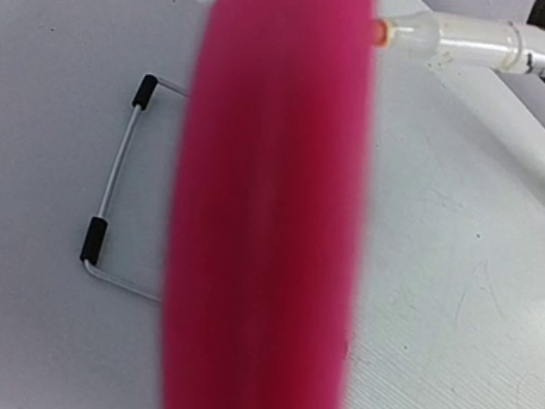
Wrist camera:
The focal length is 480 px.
Query: What's the depth to pixel [118, 388], in centimeters?
Result: Estimated at 24.1 centimetres.
Query: Pixel [81, 52] is how far from pixel [139, 174], in centimeters?
Result: My estimate is 11.1 centimetres.
Query: Estimate how far pixel [363, 356] lies from pixel [118, 388] in the physical scene. Measure in centimeters.
Result: I'd say 17.5 centimetres.
Query: Tell me if pixel [447, 356] is beyond 70 centimetres from the camera. True or false?
Result: False.
Query: Estimate the camera's range to pixel [363, 356]. Measure in centimeters.
Result: 32.9 centimetres.
Query: I want to know how far pixel [86, 30] is from pixel [9, 56]. Measure in centimeters.
Result: They're about 6.8 centimetres apart.
